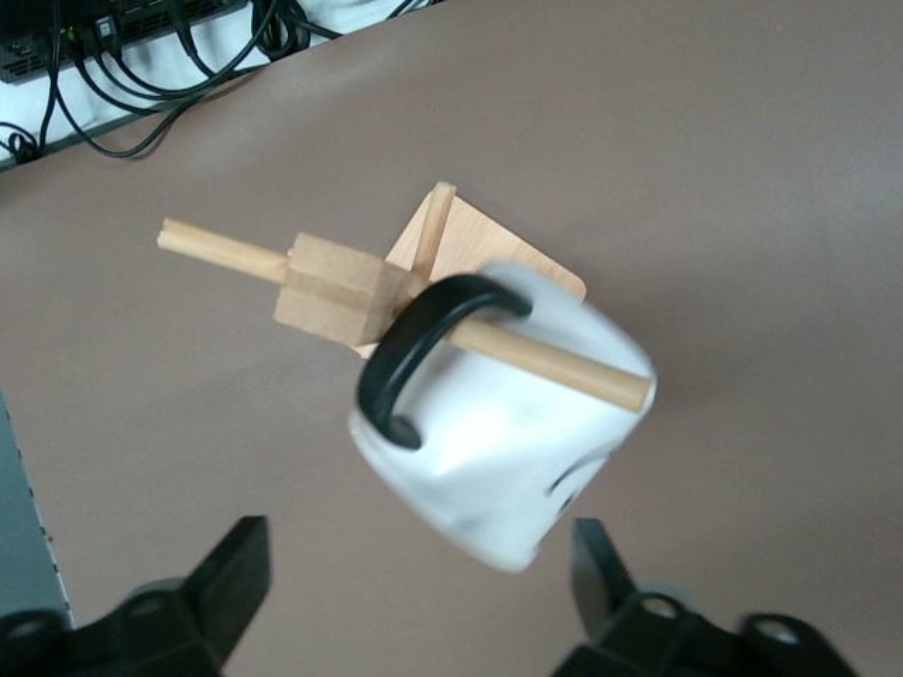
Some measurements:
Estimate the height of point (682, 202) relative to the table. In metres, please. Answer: about 0.000 meters
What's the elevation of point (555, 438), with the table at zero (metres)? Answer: about 0.295 meters
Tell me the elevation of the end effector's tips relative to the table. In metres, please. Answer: about 0.322 meters
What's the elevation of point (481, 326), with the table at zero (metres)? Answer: about 0.316 meters
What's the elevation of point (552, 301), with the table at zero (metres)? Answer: about 0.295 meters
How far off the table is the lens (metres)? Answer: about 0.482 meters
